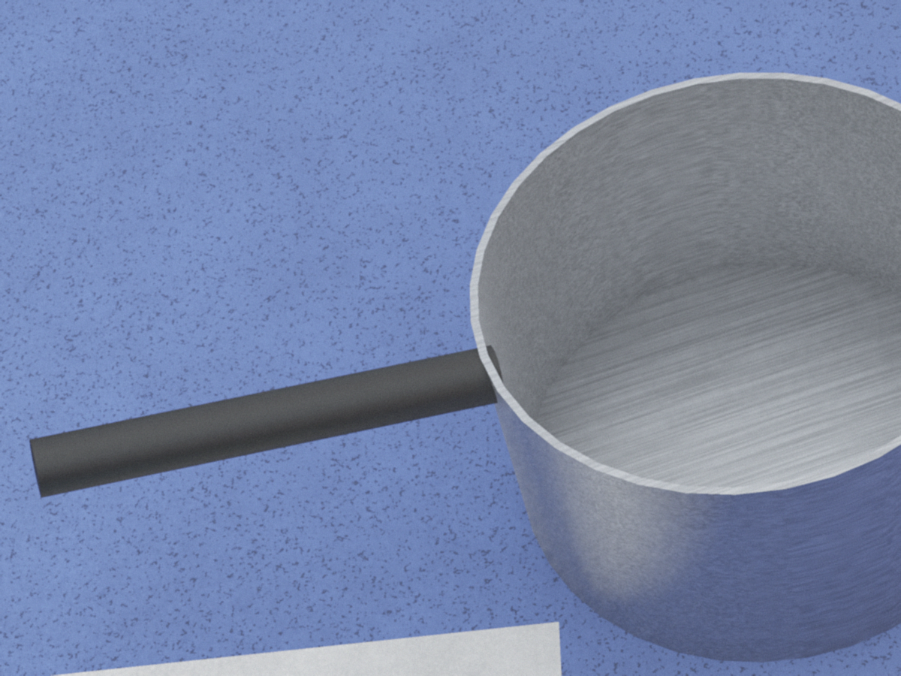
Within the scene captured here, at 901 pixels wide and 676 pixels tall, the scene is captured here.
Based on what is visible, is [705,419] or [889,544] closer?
[889,544]

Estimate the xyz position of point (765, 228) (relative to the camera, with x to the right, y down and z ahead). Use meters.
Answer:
(0.129, -0.045, 1.202)

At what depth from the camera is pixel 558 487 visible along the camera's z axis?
1.07m

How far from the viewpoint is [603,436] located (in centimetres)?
118.0

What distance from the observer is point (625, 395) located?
119.1cm

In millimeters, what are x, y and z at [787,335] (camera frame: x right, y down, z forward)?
(138, -1, 1196)

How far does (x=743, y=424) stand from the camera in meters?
1.17

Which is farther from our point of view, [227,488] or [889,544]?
[227,488]

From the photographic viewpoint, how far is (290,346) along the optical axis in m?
1.24

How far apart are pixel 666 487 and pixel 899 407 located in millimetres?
177

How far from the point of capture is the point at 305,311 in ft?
4.11

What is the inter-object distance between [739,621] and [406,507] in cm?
16.1

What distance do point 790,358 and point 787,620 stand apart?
0.470ft

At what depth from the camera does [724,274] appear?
48.07 inches

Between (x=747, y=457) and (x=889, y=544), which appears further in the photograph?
(x=747, y=457)

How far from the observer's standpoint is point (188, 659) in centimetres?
115.1

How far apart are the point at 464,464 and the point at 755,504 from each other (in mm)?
195
